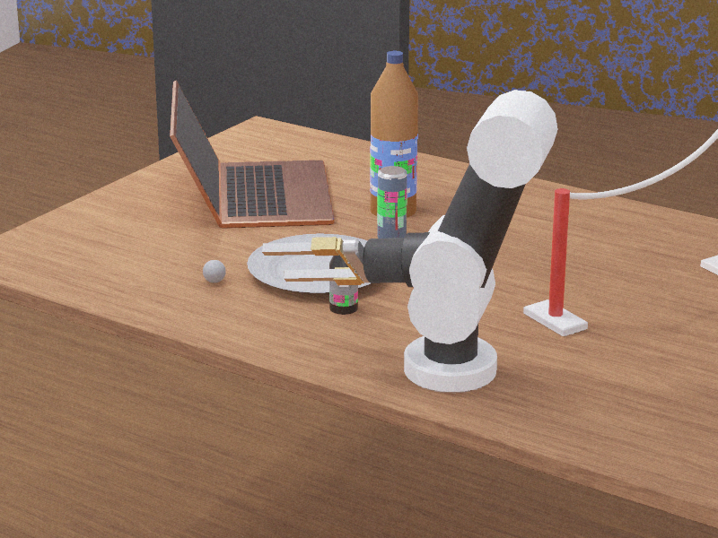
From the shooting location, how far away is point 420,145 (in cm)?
578.3

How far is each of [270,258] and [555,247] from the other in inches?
21.39

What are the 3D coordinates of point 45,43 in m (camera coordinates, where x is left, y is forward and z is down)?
(1.292, 6.870, -0.930)

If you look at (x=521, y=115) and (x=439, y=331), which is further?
(x=439, y=331)

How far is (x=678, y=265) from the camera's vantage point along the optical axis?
9.675 ft

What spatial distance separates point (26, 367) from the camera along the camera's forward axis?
14.032 feet

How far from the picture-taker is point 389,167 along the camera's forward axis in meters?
3.017

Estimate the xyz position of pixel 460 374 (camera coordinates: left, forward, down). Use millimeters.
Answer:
(-153, 2506, 159)

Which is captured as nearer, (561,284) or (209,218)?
(561,284)

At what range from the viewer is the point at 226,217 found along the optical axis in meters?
3.118

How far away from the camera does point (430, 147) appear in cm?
576.7

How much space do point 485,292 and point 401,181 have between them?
53.3cm

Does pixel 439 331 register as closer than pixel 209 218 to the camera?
Yes

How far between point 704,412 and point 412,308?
458mm

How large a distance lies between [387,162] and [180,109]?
421 millimetres

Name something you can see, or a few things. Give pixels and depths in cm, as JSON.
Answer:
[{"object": "bottle", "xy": [394, 128], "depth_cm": 306.9}, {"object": "can", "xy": [391, 203], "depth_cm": 300.0}]

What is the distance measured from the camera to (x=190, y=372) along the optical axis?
4252 mm

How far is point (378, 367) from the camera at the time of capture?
2.597 metres
